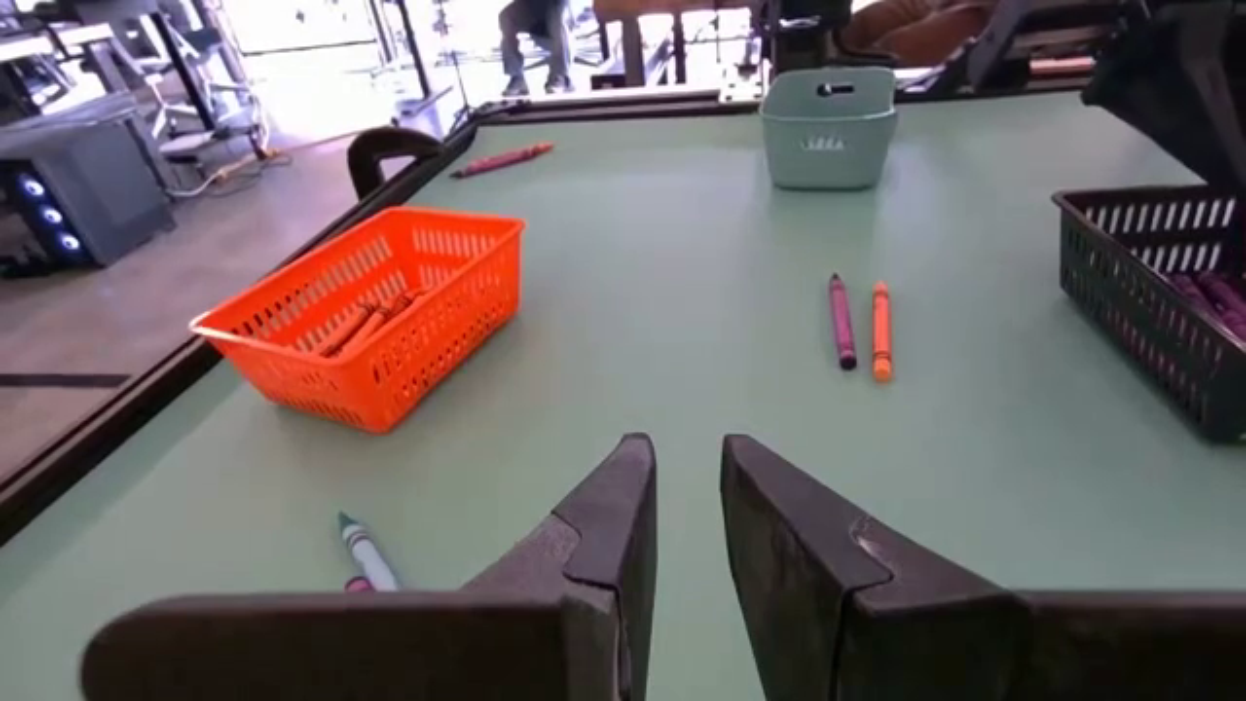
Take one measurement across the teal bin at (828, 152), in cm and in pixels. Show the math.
Physical size ≈ 10.3 cm
Edges: (764, 127), (894, 127)
Size in the image = 894 - 764 = 130 px
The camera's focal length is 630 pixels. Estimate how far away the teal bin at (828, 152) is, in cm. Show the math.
Depth = focal length × physical size / size in the image = 630 × 10.3 / 130 = 49.9 cm
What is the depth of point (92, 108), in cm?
296.4
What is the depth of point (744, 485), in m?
0.088
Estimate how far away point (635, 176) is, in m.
0.629
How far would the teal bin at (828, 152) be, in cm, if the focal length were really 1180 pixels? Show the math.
Depth = focal length × physical size / size in the image = 1180 × 10.3 / 130 = 93.5 cm
